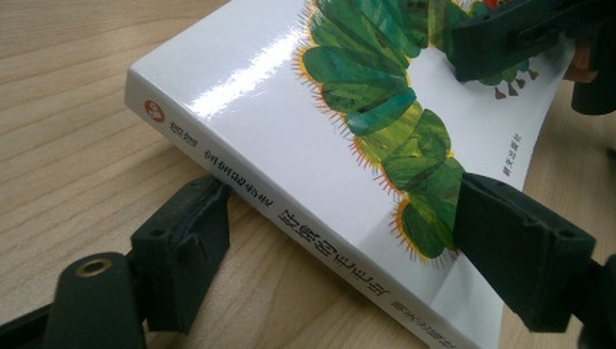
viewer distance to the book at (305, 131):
0.09 m
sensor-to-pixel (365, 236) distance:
0.08 m
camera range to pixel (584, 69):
0.18 m
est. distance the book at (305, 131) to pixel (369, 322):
0.07 m
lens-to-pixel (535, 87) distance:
0.16 m
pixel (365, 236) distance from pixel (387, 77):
0.05 m
